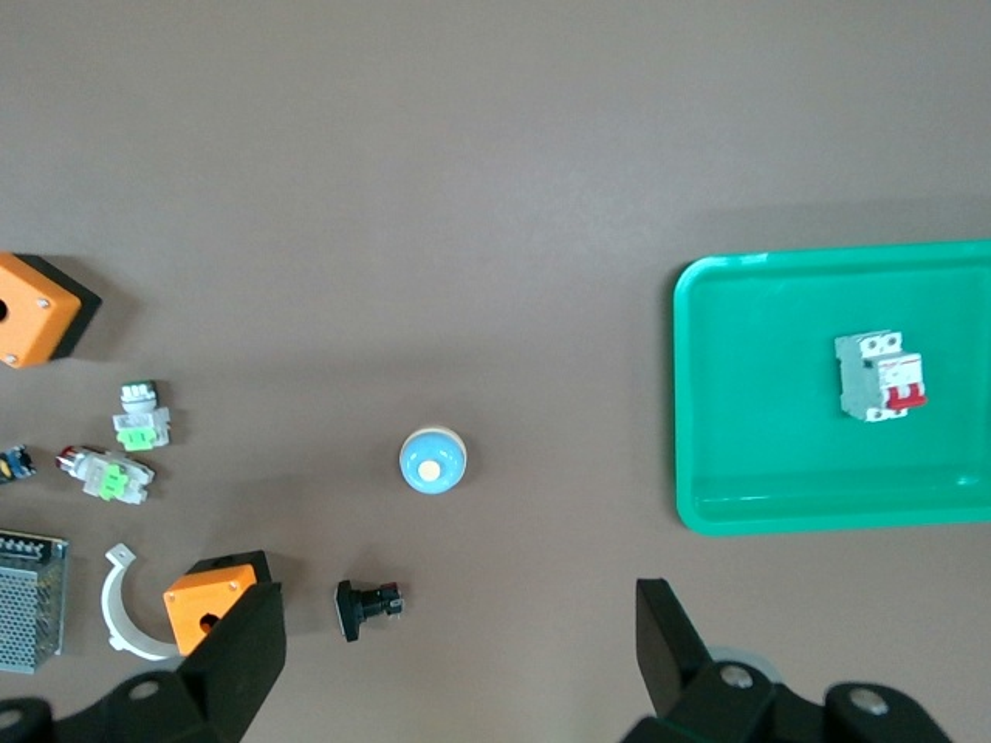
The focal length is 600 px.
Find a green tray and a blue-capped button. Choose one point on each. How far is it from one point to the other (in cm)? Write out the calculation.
Green tray: pixel (771, 457), depth ≈ 58.2 cm
Blue-capped button: pixel (435, 455), depth ≈ 54.9 cm
Gap across the image ≈ 32.4 cm
Depth gap = 58.2 - 54.9 = 3.3 cm
Total distance = sqrt(gap across the image^2 + depth gap^2) = sqrt(32.4^2 + 3.3^2) = 32.6 cm
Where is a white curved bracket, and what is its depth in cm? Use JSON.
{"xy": [126, 635], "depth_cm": 59.8}
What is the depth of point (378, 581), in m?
0.607
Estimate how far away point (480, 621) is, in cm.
61.4
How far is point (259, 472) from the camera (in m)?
0.589
